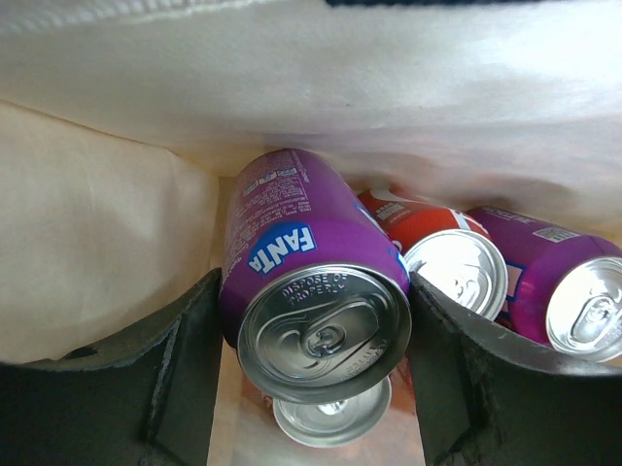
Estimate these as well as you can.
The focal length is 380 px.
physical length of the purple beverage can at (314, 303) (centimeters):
9.8
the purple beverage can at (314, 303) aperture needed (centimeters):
5.6
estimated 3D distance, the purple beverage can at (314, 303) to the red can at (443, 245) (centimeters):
7.7
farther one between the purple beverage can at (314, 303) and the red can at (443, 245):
red can
